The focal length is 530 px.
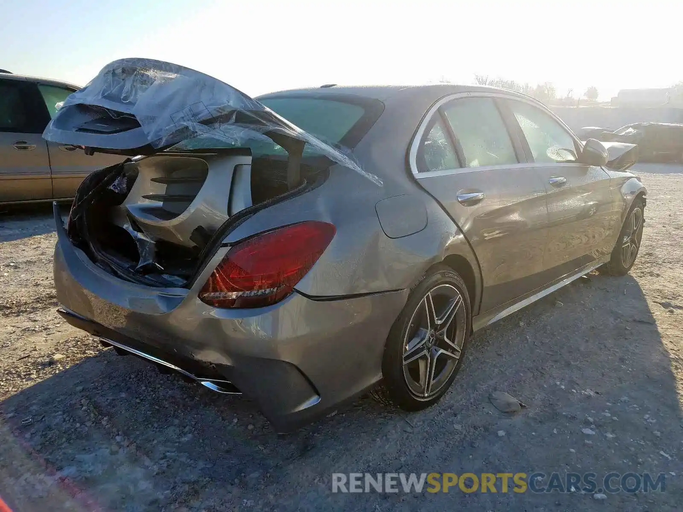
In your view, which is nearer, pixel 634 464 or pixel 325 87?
pixel 634 464

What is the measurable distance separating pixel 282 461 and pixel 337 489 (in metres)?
0.28

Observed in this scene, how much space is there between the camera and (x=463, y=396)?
2.80m

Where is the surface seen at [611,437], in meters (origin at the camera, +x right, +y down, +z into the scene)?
(1.26, 0.85, 2.45)

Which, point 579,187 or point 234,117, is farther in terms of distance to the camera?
point 579,187

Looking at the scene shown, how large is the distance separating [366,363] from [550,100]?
6303cm

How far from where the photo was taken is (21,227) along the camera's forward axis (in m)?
6.21

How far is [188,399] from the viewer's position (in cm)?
266

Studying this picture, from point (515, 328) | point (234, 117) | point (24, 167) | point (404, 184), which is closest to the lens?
point (234, 117)

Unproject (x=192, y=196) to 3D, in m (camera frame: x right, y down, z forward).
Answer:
(-0.66, -0.26, 2.32)

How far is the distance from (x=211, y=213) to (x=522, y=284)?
2.05 meters

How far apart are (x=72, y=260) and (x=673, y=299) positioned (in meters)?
4.35

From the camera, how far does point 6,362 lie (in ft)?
9.73

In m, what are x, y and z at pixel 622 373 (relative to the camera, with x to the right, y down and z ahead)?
(1.63, 0.68, 3.08)

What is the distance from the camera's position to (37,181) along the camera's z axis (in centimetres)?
643

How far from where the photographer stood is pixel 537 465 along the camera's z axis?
2.27 metres

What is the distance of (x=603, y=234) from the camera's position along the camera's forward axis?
4.22 m

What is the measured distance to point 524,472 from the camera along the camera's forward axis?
7.30 feet

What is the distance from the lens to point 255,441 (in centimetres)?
237

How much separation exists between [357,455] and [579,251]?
97.3 inches

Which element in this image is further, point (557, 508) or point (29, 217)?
point (29, 217)

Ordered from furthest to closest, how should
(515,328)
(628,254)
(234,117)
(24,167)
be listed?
1. (24,167)
2. (628,254)
3. (515,328)
4. (234,117)

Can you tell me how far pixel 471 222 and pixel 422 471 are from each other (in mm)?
1217
